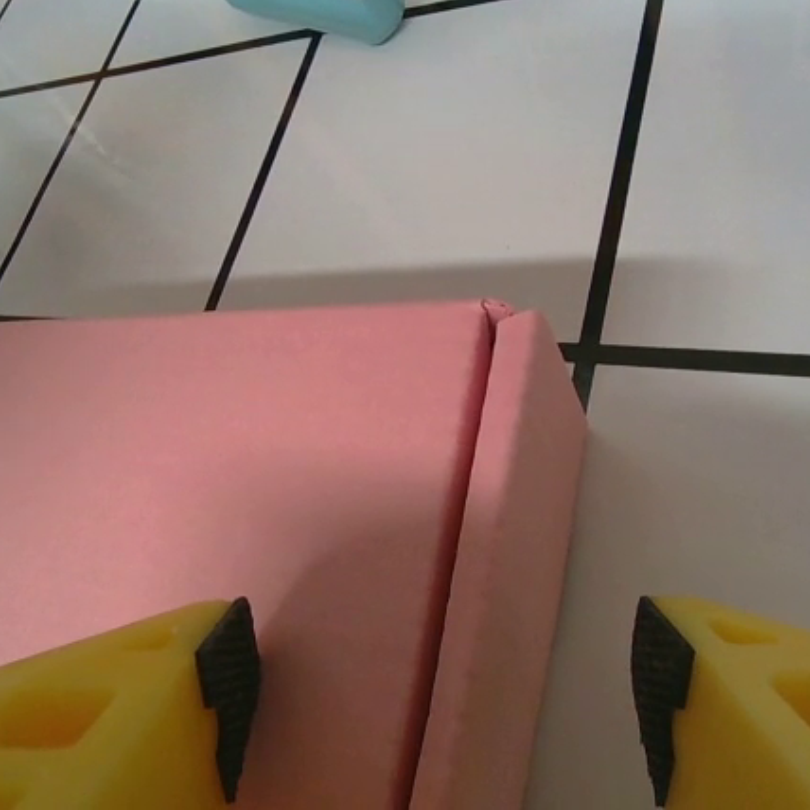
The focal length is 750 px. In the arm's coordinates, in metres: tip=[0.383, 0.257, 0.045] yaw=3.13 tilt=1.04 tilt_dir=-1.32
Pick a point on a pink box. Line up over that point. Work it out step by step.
Pink box: pixel (42, 483)
Where the gripper would land: (443, 639)
Gap right in the picture ≈ -0.071 m
Gap up in the picture ≈ 0.030 m
Picture right, in the arm's axes = (cos(yaw), sin(yaw)) = (cos(3.13), sin(3.13)) = (-1.000, 0.012)
Picture up, in the arm's axes = (-sin(yaw), cos(yaw)) = (-0.012, -1.000)
Move = gap right · picture right + gap up · picture up = -0.071 · (-1.000, 0.012) + 0.030 · (-0.012, -1.000) = (0.071, -0.031) m
Target = tip + move = (0.383, 0.257) + (0.071, -0.031) = (0.454, 0.226) m
Distance to move = √(0.071² + (-0.031)²) = 0.077 m
Lined up before the move (within 0.02 m)? 0.077 ≥ 0.02, so no
